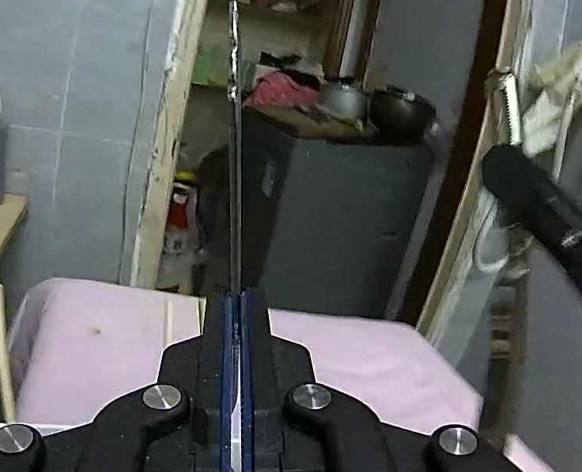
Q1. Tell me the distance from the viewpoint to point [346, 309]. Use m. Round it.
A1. 1.5 m

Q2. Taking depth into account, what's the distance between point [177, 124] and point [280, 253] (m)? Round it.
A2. 0.6 m

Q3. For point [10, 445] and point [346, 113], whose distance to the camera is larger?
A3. Point [346, 113]

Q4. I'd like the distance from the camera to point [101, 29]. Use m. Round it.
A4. 0.7 m

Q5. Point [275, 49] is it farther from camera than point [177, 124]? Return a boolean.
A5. True

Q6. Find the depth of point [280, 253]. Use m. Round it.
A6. 1.3 m

